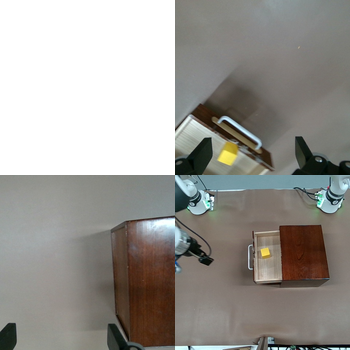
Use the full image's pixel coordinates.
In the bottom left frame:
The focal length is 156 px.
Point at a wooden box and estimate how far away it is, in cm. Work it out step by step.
Position in the image: (158, 279)
Endpoints: (154, 218), (159, 345)
Size in the image = sqrt((159 - 154)**2 + (345 - 218)**2) = 127 px
Actual size ~ 33.5 cm
Distance from the camera = focal length * actual size / size in the image = 156 * 33.5 / 127 = 41.1 cm
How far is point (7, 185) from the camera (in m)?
0.582
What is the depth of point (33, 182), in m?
0.573
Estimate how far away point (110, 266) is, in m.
0.604
